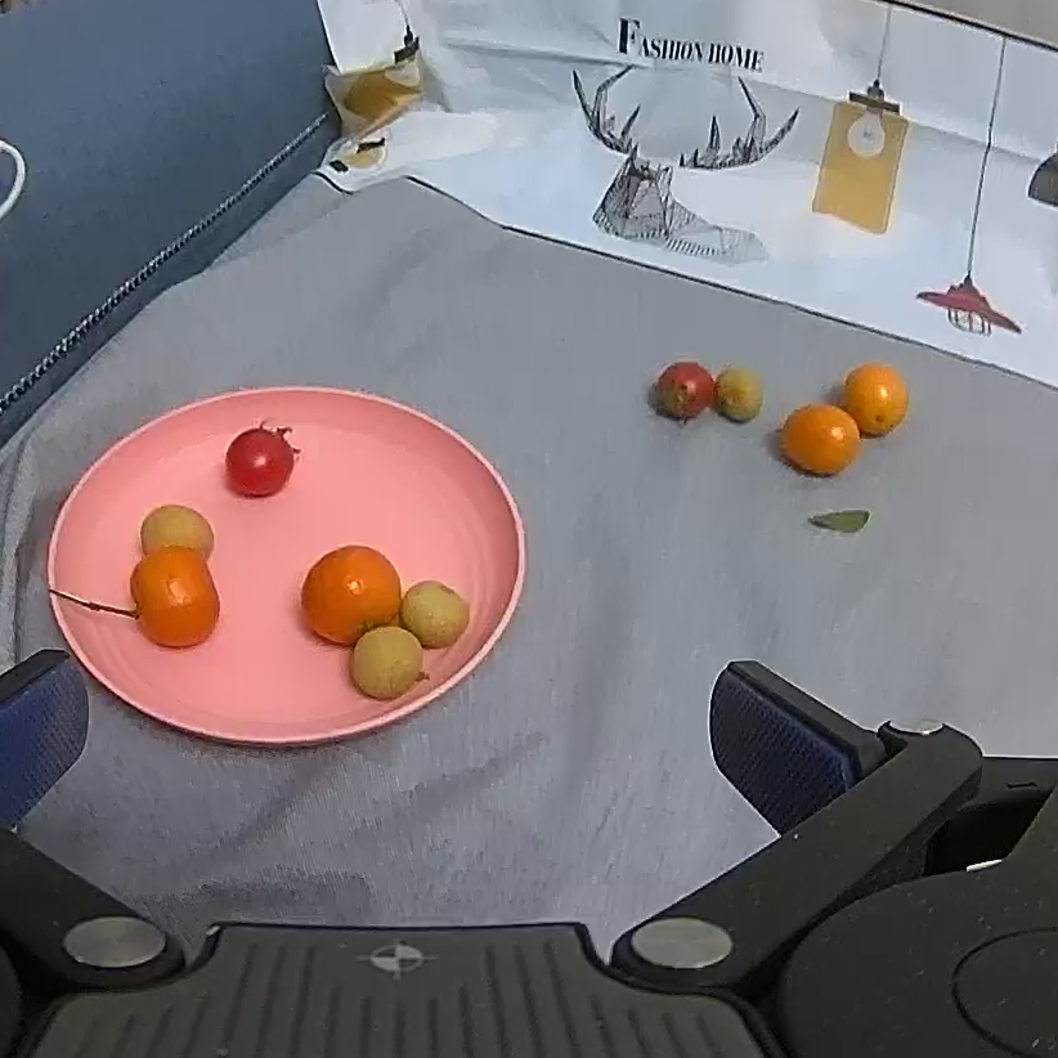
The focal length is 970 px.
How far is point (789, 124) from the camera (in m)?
0.663
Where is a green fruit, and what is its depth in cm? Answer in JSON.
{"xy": [742, 391], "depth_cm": 49.4}
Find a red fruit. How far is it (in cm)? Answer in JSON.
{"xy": [260, 464], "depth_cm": 43.4}
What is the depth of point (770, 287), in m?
0.595
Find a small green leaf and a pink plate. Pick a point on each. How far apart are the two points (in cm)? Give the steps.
Small green leaf: at (838, 519), depth ~ 44.1 cm
Pink plate: at (205, 693), depth ~ 36.0 cm
Offset across the image ~ 29.7 cm
Depth offset = 44.1 - 36.0 = 8.1 cm
Distance = sqrt(offset across the image**2 + depth offset**2) = sqrt(29.7**2 + 8.1**2) = 30.8 cm
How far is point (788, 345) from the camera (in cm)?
54.9
